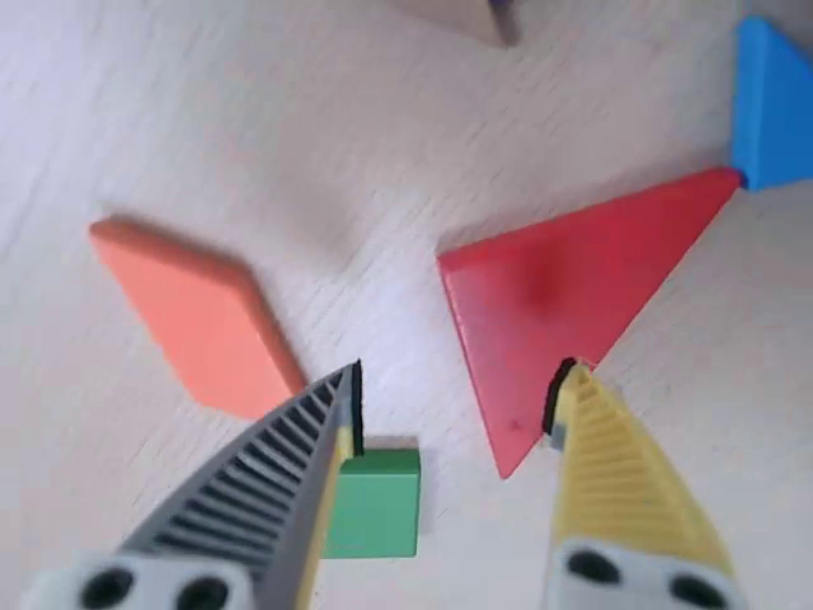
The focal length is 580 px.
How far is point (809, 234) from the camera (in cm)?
13.7
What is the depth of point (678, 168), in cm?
12.9
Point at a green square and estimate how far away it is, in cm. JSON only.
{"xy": [375, 502], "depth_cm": 16.0}
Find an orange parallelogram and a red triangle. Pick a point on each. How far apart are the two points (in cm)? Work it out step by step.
Orange parallelogram: at (192, 319), depth ~ 13.8 cm
Red triangle: at (572, 286), depth ~ 13.8 cm
Offset in the image plane ~ 9.1 cm
Depth offset = 13.8 - 13.8 = 0.0 cm
Total distance = sqrt(offset in the image plane**2 + depth offset**2) = sqrt(9.1**2 + 0.0**2) = 9.1 cm
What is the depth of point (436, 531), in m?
0.177
